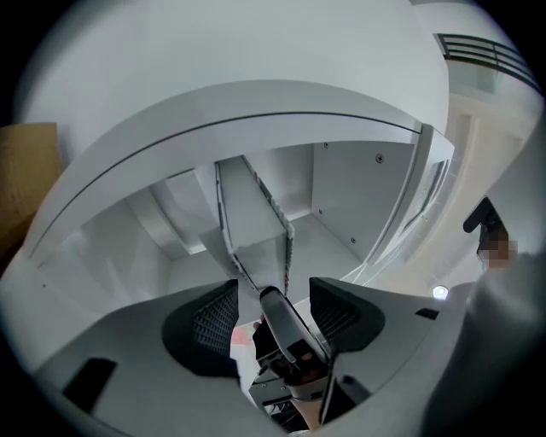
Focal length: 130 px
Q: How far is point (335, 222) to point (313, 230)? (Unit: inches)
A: It comes to 2.8 in.
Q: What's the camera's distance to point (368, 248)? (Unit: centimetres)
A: Roughly 24.1 cm.
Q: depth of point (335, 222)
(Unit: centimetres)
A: Estimated at 33.5 cm.
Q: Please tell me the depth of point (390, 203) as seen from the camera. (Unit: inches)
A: It's about 6.7 in away.
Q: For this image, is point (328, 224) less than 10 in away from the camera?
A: no
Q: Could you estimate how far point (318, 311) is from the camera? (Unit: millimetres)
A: It's about 77 mm away.
